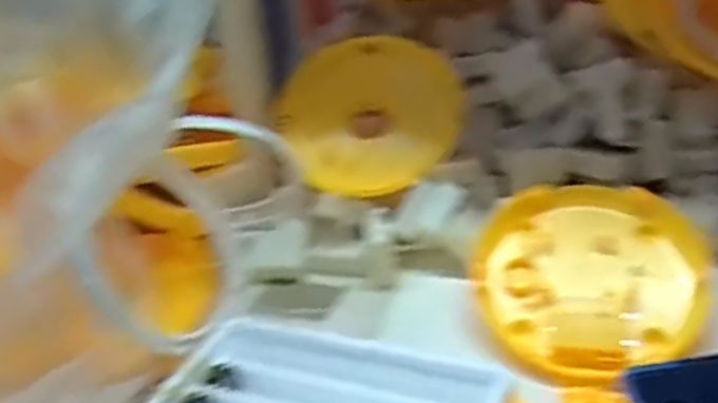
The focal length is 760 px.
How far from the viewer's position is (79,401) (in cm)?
52.7

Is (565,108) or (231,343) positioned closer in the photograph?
(231,343)

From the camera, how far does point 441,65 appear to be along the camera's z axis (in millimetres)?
733

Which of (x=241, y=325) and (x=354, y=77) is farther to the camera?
(x=354, y=77)

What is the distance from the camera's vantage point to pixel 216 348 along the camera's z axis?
615 millimetres

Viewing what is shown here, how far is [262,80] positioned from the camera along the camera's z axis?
30.39 inches

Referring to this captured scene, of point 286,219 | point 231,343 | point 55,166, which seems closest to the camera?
point 55,166

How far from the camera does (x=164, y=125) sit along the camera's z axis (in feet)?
1.91

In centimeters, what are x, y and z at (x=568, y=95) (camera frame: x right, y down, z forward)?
(21.4, -10.8, 77.3)

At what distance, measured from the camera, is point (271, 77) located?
78.4 cm

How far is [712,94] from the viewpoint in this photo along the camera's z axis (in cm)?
73.0

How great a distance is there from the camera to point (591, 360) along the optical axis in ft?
1.91

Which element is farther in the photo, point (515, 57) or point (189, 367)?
point (515, 57)

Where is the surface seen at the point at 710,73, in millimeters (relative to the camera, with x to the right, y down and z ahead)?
(335, -122, 722)

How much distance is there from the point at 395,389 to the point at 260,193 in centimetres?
32.4

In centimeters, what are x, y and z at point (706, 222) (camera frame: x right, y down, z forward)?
(32.4, 1.9, 70.4)

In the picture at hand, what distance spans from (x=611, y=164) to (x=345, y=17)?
345 millimetres

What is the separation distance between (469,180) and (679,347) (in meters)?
0.24

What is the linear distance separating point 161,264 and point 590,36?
496 millimetres

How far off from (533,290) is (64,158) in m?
0.38

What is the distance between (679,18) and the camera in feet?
2.47

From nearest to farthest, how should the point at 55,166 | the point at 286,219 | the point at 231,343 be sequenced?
the point at 55,166 → the point at 231,343 → the point at 286,219

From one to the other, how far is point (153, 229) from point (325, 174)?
183mm
